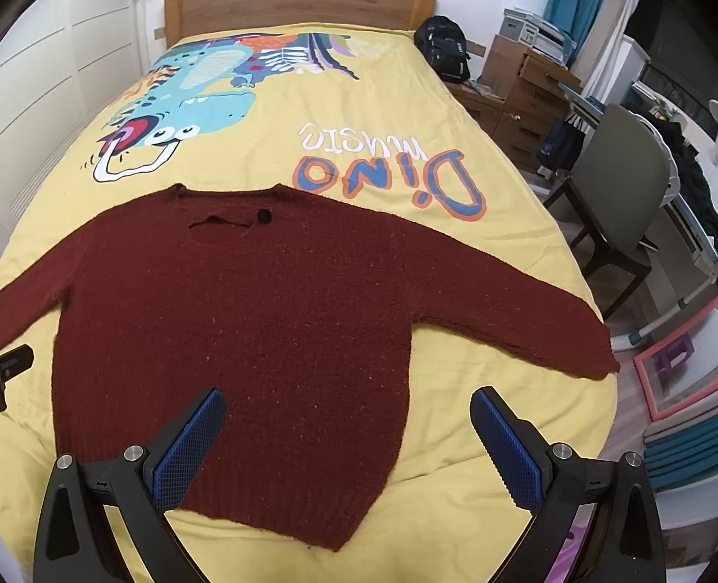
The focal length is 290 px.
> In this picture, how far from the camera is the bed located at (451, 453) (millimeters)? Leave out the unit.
279
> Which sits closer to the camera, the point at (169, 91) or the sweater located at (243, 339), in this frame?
sweater located at (243, 339)
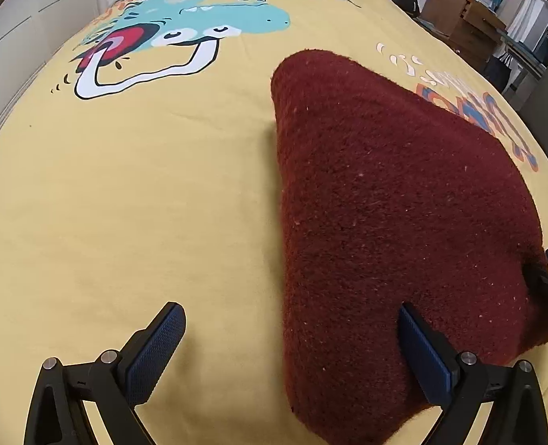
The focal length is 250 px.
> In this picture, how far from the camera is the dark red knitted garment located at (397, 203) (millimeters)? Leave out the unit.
106
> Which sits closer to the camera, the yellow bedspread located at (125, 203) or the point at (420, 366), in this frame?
point at (420, 366)
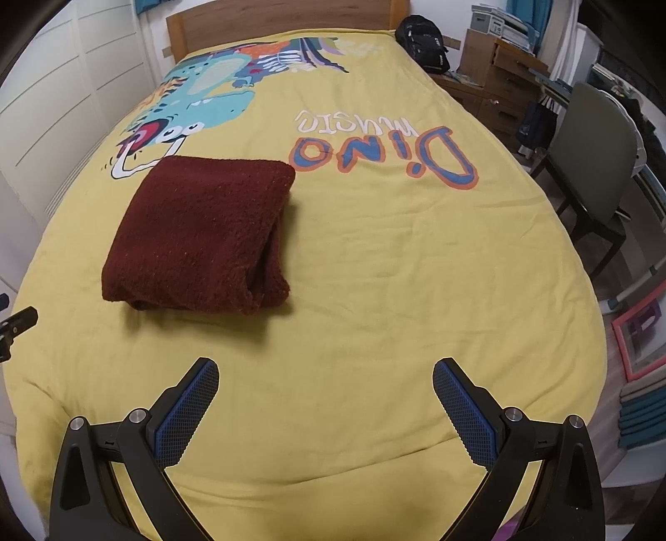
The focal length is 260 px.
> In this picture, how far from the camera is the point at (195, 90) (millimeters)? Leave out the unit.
703
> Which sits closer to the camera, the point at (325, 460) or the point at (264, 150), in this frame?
point at (325, 460)
